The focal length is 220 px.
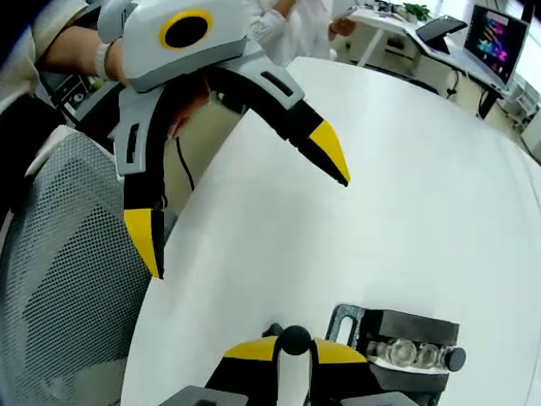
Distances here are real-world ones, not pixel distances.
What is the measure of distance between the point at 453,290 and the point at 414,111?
12.38 inches

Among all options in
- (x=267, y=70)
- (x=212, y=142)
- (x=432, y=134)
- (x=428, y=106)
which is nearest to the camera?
(x=267, y=70)

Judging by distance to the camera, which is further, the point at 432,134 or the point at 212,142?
the point at 212,142

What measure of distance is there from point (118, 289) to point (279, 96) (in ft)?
0.784

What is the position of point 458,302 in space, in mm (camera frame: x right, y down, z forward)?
(196, 96, 147)

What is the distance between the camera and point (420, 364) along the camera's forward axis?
0.301ft

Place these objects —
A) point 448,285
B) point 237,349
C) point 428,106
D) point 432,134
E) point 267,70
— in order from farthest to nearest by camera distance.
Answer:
point 428,106
point 432,134
point 448,285
point 267,70
point 237,349

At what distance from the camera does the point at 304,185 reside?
232 mm

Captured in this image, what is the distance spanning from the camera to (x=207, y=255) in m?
0.200

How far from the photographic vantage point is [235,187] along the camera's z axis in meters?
0.239

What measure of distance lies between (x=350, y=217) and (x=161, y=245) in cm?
17.1

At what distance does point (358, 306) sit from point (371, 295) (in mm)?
15

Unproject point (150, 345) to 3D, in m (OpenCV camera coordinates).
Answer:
(-0.122, 0.131, 0.156)

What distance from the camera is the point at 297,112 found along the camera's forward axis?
0.424ft

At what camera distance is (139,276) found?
206 millimetres

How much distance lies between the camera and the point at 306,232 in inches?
8.01

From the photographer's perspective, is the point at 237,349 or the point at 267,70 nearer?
the point at 237,349

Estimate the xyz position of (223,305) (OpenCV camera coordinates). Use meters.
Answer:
(-0.043, 0.088, 0.174)

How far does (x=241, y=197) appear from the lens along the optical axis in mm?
231

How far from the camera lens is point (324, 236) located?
0.657 feet

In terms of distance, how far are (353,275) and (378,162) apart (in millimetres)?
147

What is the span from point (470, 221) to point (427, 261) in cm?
10.4

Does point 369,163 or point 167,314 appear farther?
point 369,163
